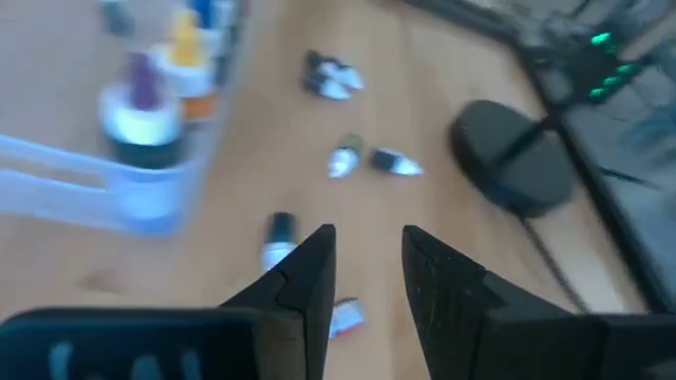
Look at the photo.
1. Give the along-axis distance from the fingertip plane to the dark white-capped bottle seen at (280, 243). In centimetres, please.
About 10.1 centimetres along the axis.
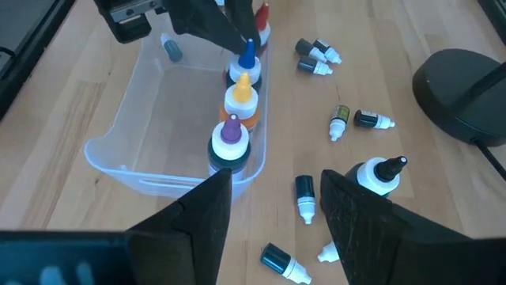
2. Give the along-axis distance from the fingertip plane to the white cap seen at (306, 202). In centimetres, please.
About 12.5 centimetres along the axis.
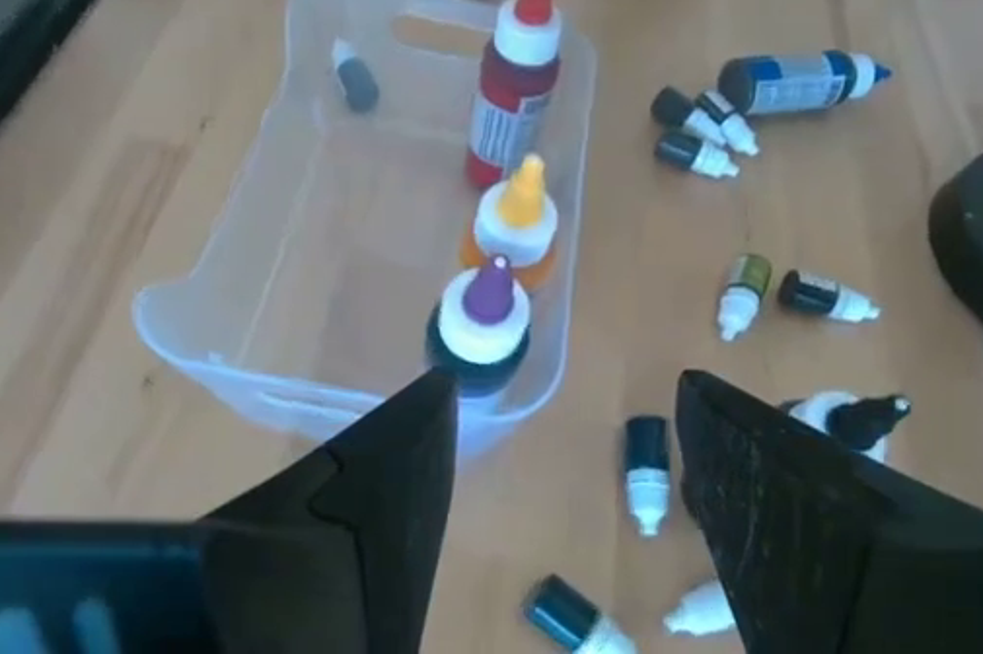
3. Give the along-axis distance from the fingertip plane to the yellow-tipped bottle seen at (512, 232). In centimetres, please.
About 10.8 centimetres along the axis.
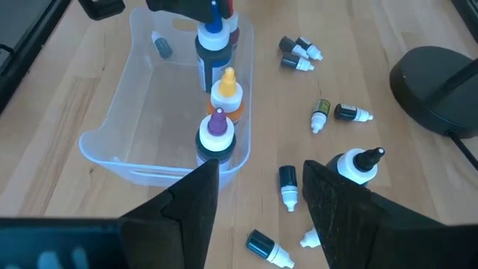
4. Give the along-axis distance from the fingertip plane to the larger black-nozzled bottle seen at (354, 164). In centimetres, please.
About 7.6 centimetres along the axis.
